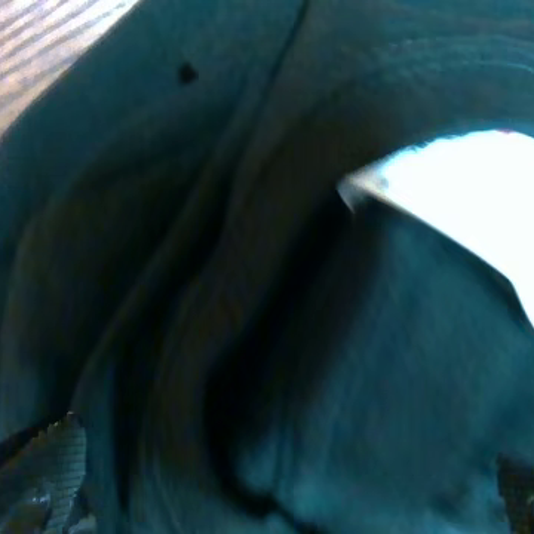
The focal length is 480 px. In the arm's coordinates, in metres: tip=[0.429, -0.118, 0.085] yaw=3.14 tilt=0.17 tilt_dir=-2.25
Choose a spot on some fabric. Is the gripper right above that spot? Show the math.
Fabric: pixel (140, 281)
Where the gripper would land: (267, 280)
Offset right in the picture ≈ -0.042 m
Offset up in the picture ≈ 0.010 m
Picture right, in the arm's axes = (cos(yaw), sin(yaw)) = (cos(3.14), sin(3.14)) = (-1.000, 0.002)
Picture up, in the arm's axes = (-sin(yaw), cos(yaw)) = (-0.002, -1.000)
Move = offset right · picture right + offset up · picture up = -0.042 · (-1.000, 0.002) + 0.010 · (-0.002, -1.000) = (0.042, -0.010) m
Target = tip + move = (0.429, -0.118) + (0.042, -0.010) = (0.471, -0.128) m
Length of the move = √(0.042² + (-0.010)²) = 0.043 m
Lined up (within 0.02 m)? 0.043 ≥ 0.02, so no
